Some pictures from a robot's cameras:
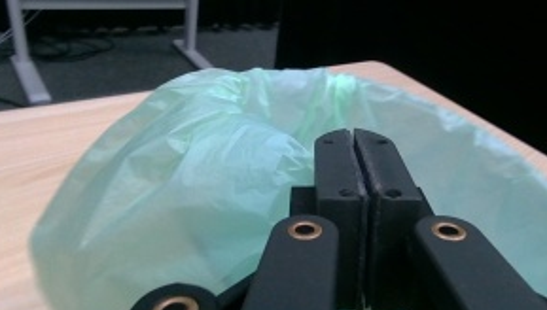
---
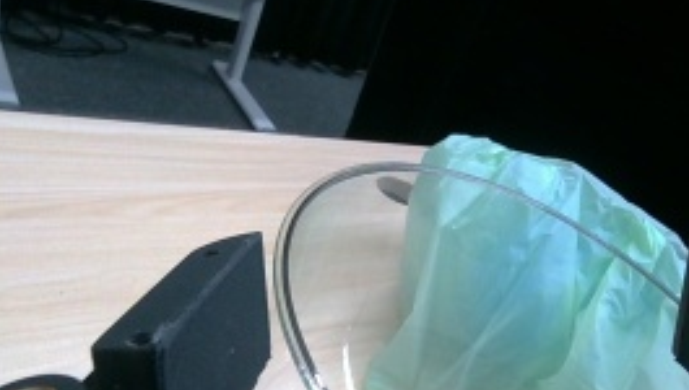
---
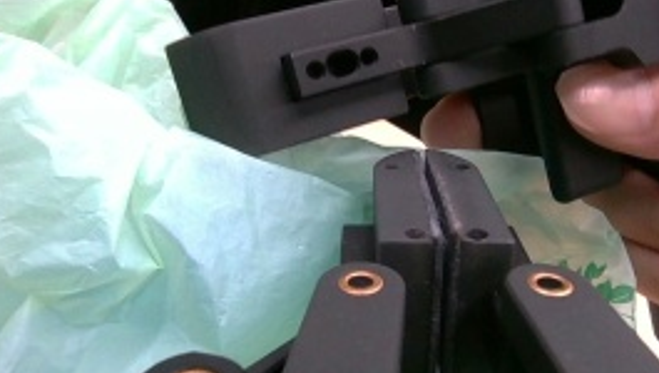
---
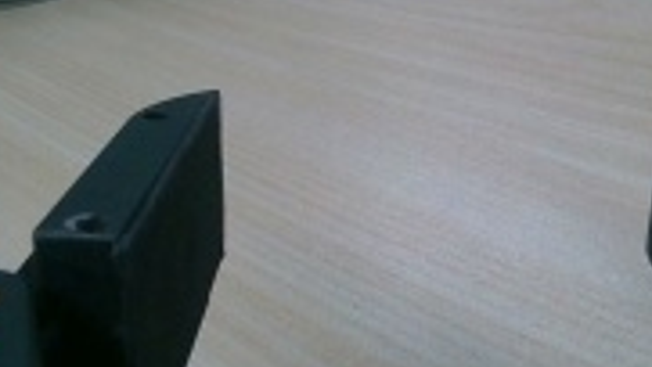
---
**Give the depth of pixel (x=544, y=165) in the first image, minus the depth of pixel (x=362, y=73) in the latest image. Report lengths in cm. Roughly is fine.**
32 cm

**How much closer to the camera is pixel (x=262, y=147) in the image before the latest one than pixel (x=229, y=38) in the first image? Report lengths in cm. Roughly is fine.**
244 cm

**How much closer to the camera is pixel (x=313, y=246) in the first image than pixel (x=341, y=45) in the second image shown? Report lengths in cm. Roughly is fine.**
268 cm

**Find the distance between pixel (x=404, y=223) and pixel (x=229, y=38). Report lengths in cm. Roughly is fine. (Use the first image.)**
259 cm

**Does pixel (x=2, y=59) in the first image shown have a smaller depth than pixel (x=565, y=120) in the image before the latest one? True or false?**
false

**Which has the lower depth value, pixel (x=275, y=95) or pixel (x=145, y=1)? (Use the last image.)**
pixel (x=275, y=95)

